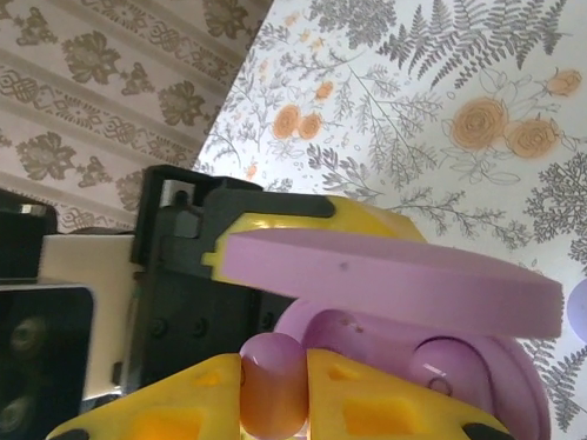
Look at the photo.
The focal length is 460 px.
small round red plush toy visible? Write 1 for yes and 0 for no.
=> 0
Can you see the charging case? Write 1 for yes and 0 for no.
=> 1
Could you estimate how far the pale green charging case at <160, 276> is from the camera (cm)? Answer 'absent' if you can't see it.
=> absent
